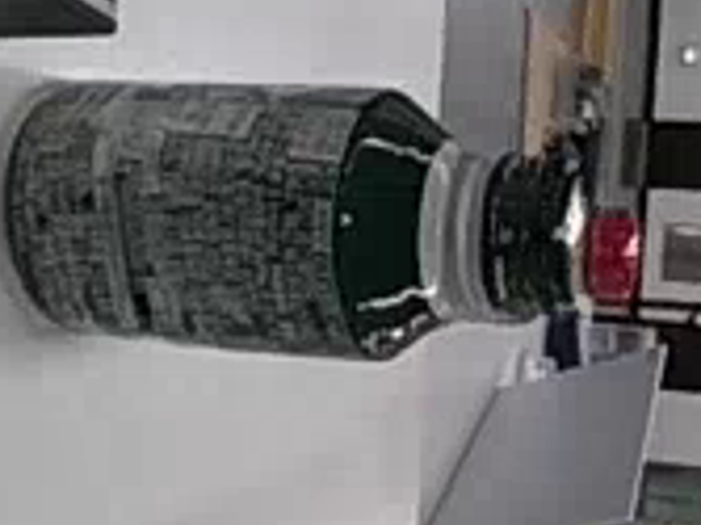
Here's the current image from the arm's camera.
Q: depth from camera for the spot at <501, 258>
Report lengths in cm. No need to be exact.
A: Around 21cm.
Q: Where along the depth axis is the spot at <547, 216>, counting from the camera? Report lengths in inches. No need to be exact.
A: Roughly 8in from the viewpoint.
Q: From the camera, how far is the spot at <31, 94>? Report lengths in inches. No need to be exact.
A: Looks like 10in.
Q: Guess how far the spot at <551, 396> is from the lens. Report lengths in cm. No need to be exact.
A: Estimated at 114cm.
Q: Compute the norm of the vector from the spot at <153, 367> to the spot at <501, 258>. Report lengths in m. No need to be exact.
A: Somewhere around 0.14m.
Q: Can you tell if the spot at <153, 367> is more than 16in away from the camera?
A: No.
